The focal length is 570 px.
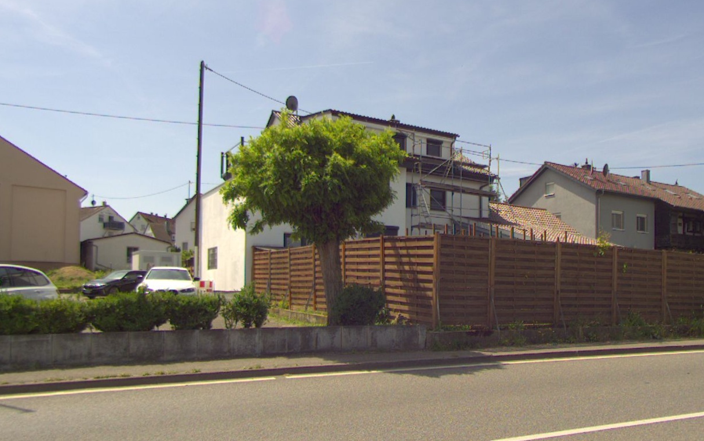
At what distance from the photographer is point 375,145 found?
35.2 feet

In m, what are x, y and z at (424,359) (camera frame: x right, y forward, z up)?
(1.22, 9.35, -2.23)

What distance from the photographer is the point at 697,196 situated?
150 feet

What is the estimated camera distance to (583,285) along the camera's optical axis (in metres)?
12.8

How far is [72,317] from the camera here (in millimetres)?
8741

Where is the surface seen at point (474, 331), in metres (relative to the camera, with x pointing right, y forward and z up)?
(2.43, 11.06, -2.10)

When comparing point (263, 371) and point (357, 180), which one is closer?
point (263, 371)

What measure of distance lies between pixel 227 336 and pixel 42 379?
9.41 ft

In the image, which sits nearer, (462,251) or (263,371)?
(263,371)

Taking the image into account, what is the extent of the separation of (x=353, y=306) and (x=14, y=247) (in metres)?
46.9

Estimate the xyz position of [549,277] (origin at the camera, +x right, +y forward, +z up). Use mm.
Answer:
(4398, 12362, -1207)

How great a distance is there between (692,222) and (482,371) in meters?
44.9

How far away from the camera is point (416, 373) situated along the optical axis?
834 centimetres

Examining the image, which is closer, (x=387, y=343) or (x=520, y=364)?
(x=520, y=364)

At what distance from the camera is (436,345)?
10.5 metres

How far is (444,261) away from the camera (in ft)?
37.0

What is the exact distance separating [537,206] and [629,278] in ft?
78.8

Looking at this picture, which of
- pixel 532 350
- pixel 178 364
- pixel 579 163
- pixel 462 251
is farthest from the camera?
pixel 579 163

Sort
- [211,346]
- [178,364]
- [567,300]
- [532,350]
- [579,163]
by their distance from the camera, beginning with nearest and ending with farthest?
[178,364], [211,346], [532,350], [567,300], [579,163]

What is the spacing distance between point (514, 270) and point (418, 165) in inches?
719

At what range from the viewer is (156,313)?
365 inches

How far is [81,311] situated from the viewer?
8.95 meters

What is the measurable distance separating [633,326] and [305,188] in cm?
856
